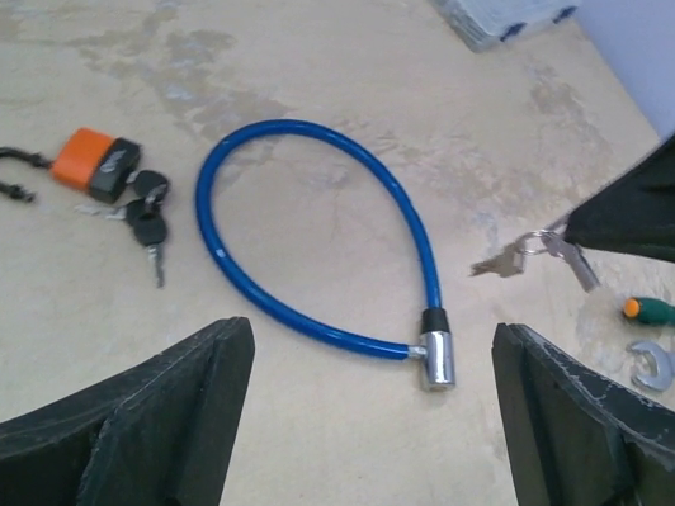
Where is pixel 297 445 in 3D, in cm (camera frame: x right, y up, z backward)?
(-2.5, -12.4, -36.0)

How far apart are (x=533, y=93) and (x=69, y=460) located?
0.640 metres

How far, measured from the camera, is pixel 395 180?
1.561 ft

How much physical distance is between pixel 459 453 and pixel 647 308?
23.9 centimetres

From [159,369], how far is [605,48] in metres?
0.831

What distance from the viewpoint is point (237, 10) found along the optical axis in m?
0.522

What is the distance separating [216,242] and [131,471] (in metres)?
0.316

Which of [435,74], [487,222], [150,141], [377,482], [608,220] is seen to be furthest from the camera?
[435,74]

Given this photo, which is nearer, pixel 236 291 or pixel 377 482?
pixel 377 482

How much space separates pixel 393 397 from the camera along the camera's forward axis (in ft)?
1.293

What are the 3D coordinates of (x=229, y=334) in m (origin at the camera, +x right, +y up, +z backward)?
(-0.025, -0.019, -0.135)

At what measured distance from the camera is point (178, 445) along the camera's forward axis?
10.5cm

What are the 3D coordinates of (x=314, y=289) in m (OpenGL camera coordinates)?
(-0.016, -0.027, -0.413)

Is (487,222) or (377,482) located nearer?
(377,482)

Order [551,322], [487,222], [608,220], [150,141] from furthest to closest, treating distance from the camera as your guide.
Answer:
[487,222] > [551,322] > [150,141] > [608,220]

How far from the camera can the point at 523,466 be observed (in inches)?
4.48

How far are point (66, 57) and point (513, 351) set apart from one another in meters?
0.436

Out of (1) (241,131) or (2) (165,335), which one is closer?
(2) (165,335)

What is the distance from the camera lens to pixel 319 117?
1.619 feet

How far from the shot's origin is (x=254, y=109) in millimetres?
474

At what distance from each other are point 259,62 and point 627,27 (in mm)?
536

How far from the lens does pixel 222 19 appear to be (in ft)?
1.671

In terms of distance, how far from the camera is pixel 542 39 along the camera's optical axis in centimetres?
67.4
